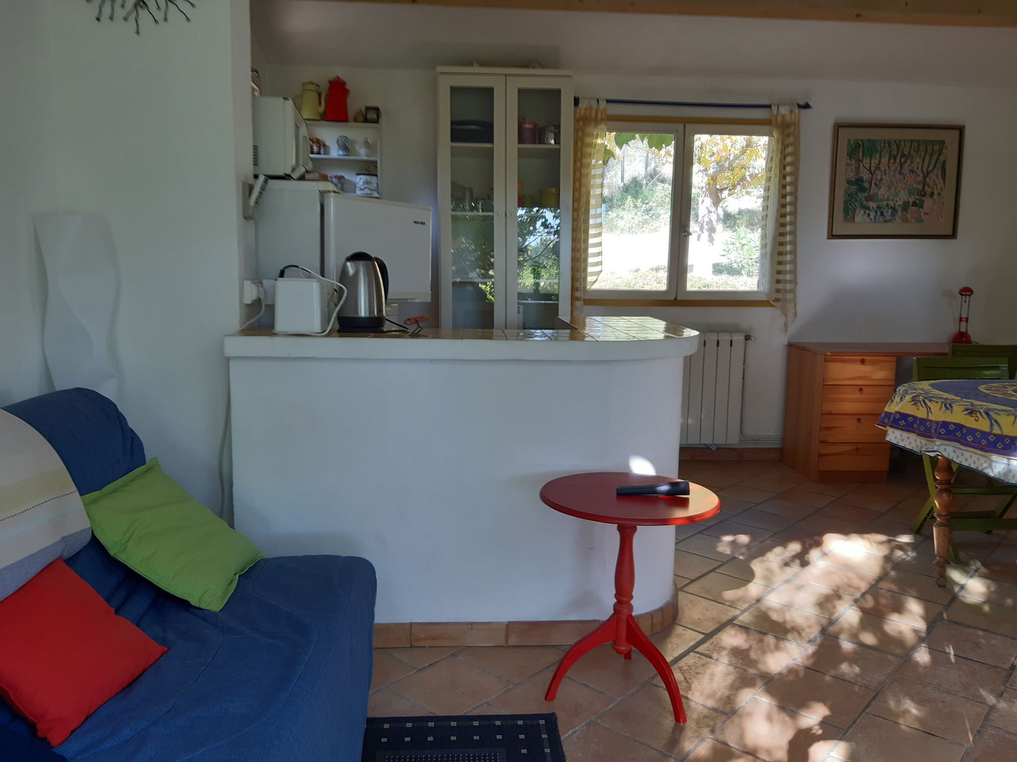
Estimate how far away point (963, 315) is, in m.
4.64
